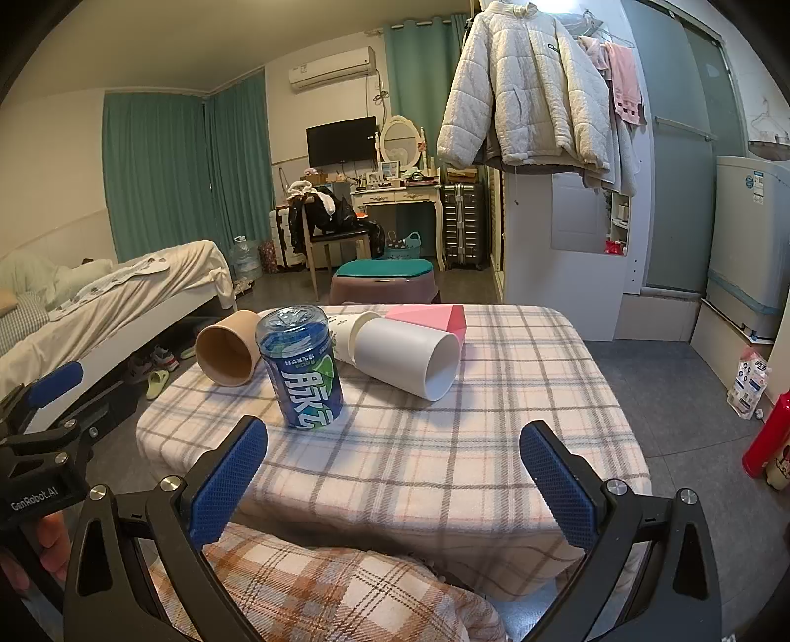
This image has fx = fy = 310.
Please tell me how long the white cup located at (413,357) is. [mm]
116 mm

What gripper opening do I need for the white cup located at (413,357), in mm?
65 mm

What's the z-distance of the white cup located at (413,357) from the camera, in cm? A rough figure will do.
29 cm

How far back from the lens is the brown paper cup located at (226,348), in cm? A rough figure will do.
40 cm

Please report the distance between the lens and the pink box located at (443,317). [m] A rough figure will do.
0.36 m

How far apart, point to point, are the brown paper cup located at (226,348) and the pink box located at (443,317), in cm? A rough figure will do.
31 cm

